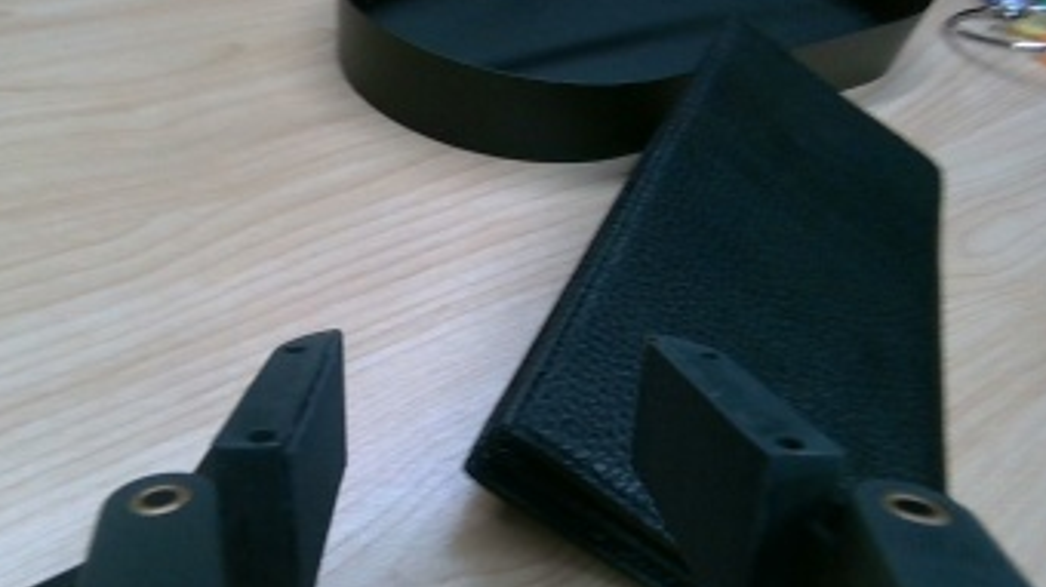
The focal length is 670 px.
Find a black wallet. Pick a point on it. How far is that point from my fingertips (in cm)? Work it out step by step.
Where the fingertips would meet: pixel (484, 392), depth ≈ 11.4 cm
Black wallet: pixel (764, 250), depth ≈ 17.5 cm
Forward = object depth - fingertip depth = 17.5 - 11.4 = 6.1 cm
Right of the fingertips ≈ 7.9 cm
Down from the fingertips ≈ -3.3 cm
Straight-line distance = √(forward² + right² + down²) = √(6.1² + 7.9² + (-3.3)²) = 10.5 cm
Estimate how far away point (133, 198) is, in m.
0.20
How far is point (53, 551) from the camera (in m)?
0.13
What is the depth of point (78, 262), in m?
0.18
